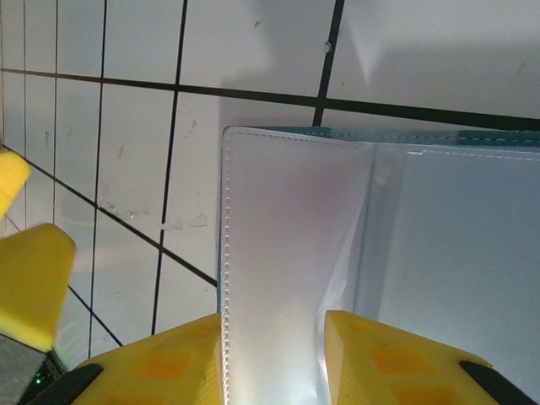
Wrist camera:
### Report the depth value at the surface at (289, 383). In centimeters, please.
15.3 cm

### camera to the open card holder at (439, 254) distance pls
In centimeters, please.
10.6 cm

### Give an estimate of the distance between the surface at (332, 271) and the open card holder at (439, 254). In centimeters, please.
4.0 cm

### Quick one: the surface at (332, 271) nearer the lens than the surface at (208, 40)?
Yes

### the depth at the surface at (209, 113) (centimeters)?
17.5 cm

### The surface at (507, 112) or the surface at (144, 369): which one is farther away from the camera?
The surface at (507, 112)

### the depth at the surface at (99, 35) (centimeters)?
25.0 cm

### Let me check the distance from the surface at (507, 112) to the surface at (208, 40). In centimeters, please.
13.9 cm

